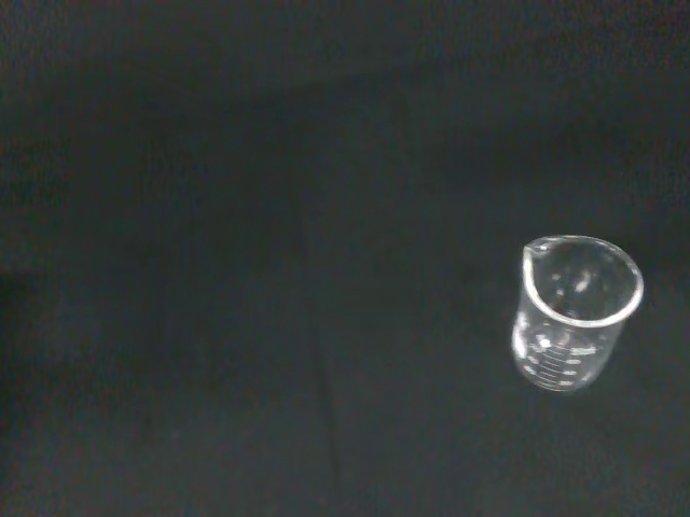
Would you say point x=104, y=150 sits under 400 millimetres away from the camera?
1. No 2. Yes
1
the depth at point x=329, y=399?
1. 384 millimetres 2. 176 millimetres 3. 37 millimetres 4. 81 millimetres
1
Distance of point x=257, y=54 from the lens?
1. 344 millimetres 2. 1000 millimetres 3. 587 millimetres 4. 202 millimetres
3
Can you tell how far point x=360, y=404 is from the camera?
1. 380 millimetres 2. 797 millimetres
1
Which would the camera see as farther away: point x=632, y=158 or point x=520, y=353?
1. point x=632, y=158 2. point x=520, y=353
1
